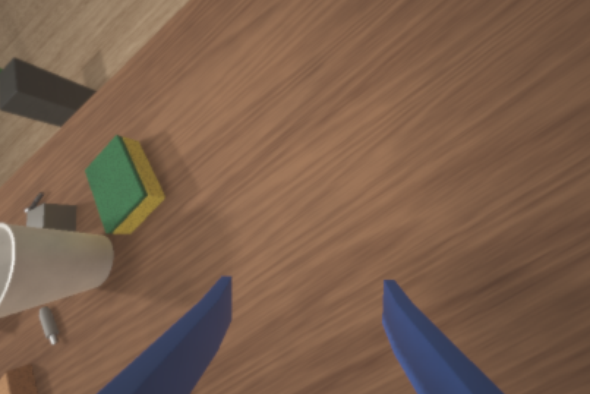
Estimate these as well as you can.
Looking through the camera, the sponge near column 123, row 185 is about 28 cm away.
Laterally, the cup lies away from the gripper tips by 23 cm to the left.
The gap between the jaw tips and the plug is about 35 cm.
The remaining forward travel before the fingers are even with the cup is 10 cm.
As shown by the wrist cam, the gripper reaches the sponge near column 123, row 185 in aim by moving up.
To reach the block near column 53, row 217, the hand has to go left.
Between the spot at column 573, row 346 and the spot at column 186, row 110, the end effector is closest to the spot at column 573, row 346.
